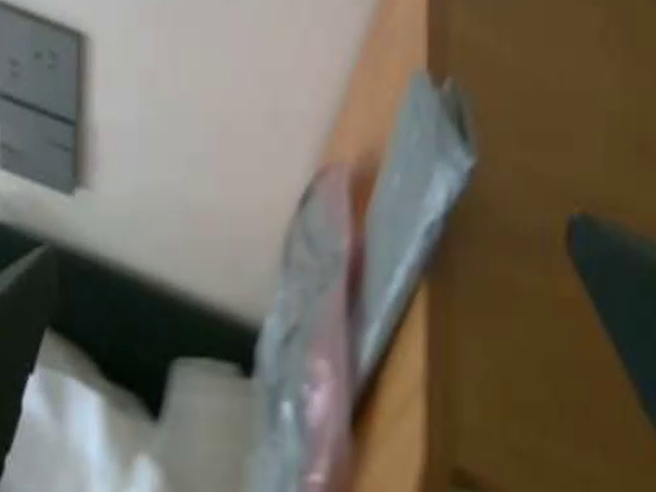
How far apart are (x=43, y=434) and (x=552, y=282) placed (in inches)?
23.47

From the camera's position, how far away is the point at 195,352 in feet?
2.588

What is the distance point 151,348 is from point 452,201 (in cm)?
59.5

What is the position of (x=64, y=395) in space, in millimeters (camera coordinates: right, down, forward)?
(-297, 126, 695)

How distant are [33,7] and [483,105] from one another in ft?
1.390

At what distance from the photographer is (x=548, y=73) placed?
374 mm

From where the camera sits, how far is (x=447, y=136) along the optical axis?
0.257 metres

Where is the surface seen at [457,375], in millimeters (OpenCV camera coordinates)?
(49, 37, 256)

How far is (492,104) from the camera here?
0.344m

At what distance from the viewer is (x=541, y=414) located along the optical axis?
0.263m

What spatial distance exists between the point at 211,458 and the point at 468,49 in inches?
18.84

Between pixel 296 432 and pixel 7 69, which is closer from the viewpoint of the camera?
pixel 296 432

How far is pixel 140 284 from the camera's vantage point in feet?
2.550

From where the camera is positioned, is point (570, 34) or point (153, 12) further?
point (153, 12)

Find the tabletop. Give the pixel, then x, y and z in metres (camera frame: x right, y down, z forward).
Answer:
(600, 92), at (0.158, -0.068, 0.384)

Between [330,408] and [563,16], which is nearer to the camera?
[330,408]

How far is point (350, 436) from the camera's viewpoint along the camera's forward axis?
29.2 cm

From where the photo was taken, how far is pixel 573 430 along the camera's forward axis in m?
0.266
